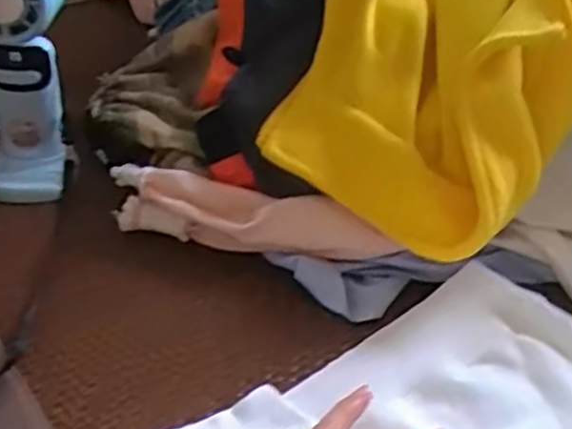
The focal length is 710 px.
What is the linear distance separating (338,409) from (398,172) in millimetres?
158

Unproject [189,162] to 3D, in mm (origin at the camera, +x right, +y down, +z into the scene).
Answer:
(-69, -37, 507)

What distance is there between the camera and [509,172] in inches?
16.91

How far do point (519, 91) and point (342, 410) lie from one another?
218 millimetres

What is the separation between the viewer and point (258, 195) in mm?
481

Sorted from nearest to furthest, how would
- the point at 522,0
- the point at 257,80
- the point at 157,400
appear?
the point at 157,400 → the point at 522,0 → the point at 257,80

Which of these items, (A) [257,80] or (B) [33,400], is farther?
(A) [257,80]

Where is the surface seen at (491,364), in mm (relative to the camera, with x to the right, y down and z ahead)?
(124, 90, 432)

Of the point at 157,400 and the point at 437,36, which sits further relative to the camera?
the point at 437,36

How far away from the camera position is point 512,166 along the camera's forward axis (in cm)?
43.0

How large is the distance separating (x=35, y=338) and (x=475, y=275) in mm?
282

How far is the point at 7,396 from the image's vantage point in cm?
40.5

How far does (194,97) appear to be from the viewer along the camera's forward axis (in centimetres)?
55.5

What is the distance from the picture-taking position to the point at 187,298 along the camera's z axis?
0.453 meters

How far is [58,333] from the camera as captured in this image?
17.07 inches

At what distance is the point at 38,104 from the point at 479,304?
1.096ft

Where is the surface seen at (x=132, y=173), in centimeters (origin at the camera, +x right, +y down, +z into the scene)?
(-10.7, -2.9, 49.6)

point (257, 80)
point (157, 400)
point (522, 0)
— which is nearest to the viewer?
point (157, 400)

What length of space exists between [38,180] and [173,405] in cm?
20.8

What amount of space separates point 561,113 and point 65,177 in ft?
1.162

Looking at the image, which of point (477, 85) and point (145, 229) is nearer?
point (477, 85)

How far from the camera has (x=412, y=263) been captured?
1.558ft

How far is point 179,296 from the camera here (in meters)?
0.454
